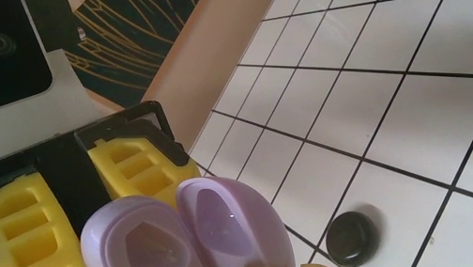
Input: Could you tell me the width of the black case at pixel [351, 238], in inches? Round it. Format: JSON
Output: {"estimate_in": 2}
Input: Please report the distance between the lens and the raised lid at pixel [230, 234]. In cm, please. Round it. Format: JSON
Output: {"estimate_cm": 9}
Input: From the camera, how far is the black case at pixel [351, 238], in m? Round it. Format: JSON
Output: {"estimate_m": 0.32}
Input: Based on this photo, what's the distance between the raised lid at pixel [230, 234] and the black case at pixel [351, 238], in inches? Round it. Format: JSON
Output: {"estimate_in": 10}
